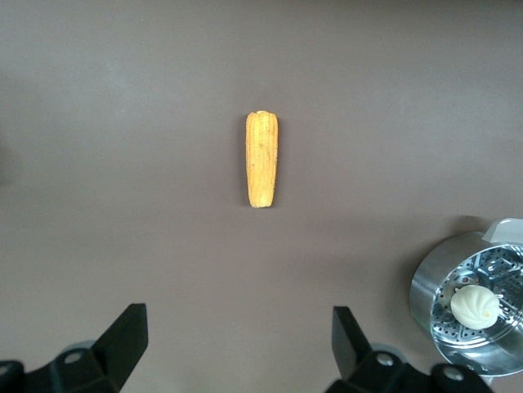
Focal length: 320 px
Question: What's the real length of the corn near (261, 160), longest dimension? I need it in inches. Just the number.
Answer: 6.1

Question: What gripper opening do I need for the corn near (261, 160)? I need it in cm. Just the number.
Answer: 5.0

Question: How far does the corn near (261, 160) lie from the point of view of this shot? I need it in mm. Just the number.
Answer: 502

